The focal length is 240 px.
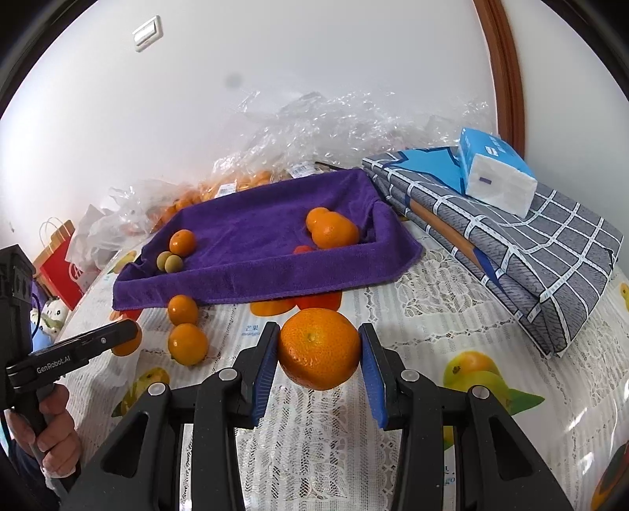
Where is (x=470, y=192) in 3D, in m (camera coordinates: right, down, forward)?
(0.174, -0.086, 0.230)

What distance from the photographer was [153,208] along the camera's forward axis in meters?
0.401

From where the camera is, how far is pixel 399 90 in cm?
39.0

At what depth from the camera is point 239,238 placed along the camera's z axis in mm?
311

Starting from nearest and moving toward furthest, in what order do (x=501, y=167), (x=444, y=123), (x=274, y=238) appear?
(x=501, y=167) < (x=274, y=238) < (x=444, y=123)

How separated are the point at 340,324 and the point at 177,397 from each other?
0.076m

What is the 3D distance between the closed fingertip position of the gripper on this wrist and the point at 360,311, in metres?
0.063

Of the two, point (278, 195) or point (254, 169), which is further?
point (254, 169)

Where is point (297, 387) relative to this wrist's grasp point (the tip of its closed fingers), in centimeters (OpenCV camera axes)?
(-1.5, 4.2, 1.5)

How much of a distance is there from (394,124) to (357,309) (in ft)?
1.292

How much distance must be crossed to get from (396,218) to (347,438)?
195mm

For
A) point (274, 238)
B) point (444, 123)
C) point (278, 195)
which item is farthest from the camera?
point (444, 123)

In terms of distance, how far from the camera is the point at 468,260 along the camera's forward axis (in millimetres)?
182

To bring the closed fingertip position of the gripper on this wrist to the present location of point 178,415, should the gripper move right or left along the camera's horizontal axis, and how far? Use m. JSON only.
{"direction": "left", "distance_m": 0.050}

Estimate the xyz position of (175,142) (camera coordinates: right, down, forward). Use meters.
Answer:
(-0.354, -0.311, 0.465)

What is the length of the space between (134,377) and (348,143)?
0.484 metres

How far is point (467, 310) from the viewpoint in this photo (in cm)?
15.8

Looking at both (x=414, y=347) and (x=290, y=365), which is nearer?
(x=290, y=365)

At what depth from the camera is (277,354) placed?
0.350 ft

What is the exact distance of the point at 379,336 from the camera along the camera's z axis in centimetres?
16.3

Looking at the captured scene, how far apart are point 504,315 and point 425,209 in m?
0.129

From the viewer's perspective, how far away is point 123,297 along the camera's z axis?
0.239 metres

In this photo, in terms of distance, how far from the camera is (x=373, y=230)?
0.750ft

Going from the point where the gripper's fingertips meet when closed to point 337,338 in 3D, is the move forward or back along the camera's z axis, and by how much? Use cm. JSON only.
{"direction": "back", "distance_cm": 2.6}

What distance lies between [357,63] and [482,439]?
568 millimetres

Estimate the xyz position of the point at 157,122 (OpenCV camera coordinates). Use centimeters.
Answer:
(-40.7, -36.6, 42.8)

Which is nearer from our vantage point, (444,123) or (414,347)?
(414,347)
